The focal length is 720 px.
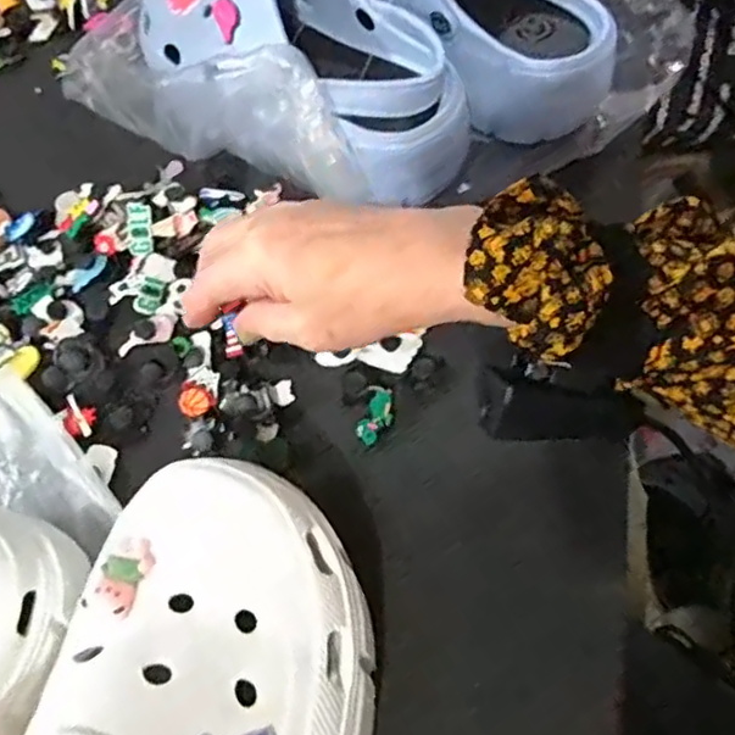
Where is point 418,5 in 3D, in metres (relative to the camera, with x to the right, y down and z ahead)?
(0.031, -0.220, 0.423)

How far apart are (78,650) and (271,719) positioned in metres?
0.07

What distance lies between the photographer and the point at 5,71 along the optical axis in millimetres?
523

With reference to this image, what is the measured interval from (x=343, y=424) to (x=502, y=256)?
138 millimetres

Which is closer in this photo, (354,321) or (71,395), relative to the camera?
(354,321)

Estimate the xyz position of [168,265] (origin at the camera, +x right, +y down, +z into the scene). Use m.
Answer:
(-0.116, -0.061, 0.415)

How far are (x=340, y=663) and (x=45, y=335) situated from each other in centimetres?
24.5

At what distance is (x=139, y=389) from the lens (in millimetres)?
393

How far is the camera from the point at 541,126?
1.487ft

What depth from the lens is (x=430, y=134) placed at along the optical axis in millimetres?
400

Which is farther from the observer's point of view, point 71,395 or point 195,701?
point 71,395

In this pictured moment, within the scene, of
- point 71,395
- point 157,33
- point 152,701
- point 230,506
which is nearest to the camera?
point 152,701

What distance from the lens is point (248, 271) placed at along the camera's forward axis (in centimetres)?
30.8

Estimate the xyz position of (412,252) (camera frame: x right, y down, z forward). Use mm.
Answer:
(18, -47, 289)

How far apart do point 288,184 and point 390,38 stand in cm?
10.9

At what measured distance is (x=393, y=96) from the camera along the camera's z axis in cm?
39.2

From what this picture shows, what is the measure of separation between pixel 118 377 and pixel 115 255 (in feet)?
0.26

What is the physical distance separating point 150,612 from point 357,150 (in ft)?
0.84

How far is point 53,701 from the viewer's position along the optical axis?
0.23 m

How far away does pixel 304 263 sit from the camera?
292 mm

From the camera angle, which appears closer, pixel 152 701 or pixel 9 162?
pixel 152 701

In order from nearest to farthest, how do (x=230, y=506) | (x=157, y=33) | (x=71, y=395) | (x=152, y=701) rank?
(x=152, y=701) → (x=230, y=506) → (x=71, y=395) → (x=157, y=33)

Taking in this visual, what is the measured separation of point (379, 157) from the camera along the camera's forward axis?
39.3 cm
